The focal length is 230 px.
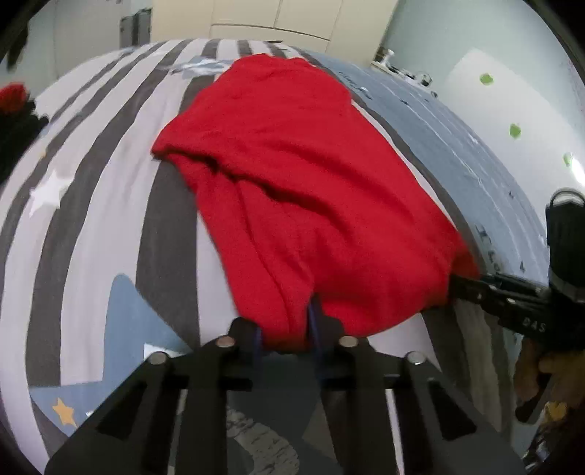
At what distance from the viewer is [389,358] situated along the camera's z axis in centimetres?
7.1

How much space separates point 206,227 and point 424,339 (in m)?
0.200

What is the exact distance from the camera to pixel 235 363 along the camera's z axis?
0.242ft

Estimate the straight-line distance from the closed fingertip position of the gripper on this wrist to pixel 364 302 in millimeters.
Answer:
51

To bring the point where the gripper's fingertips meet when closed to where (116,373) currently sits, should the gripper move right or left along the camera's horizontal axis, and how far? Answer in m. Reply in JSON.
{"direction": "left", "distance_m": 0.105}

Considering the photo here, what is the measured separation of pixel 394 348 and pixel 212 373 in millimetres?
139

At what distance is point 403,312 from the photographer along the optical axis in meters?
0.143

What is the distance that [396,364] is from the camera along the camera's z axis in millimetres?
68

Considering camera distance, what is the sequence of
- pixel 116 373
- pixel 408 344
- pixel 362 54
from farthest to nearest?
pixel 362 54
pixel 408 344
pixel 116 373

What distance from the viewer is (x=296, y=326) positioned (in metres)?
0.108

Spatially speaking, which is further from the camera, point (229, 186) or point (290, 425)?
point (229, 186)

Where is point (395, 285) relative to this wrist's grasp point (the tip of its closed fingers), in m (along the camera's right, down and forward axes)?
(0.071, -0.005, 0.003)

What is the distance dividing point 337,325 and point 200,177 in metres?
0.155

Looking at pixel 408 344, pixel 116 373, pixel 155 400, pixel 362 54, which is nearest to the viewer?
pixel 155 400

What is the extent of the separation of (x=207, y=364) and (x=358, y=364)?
53 millimetres

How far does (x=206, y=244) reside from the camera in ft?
0.504

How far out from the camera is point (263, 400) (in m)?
0.111

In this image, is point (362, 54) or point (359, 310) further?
point (362, 54)

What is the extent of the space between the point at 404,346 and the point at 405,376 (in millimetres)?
105

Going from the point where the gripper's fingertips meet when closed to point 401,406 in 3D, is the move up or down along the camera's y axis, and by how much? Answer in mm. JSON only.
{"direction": "down", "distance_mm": 24}

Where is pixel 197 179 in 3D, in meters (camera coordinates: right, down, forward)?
(-0.075, -0.051, 0.175)

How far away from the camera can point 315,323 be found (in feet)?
0.321

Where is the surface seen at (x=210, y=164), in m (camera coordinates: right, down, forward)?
(-0.066, -0.065, 0.179)

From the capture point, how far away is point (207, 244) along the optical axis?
154 mm

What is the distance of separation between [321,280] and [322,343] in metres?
0.053

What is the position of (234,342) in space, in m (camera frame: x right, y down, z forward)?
(-0.020, 0.040, 0.080)

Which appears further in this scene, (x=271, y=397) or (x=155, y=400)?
(x=271, y=397)
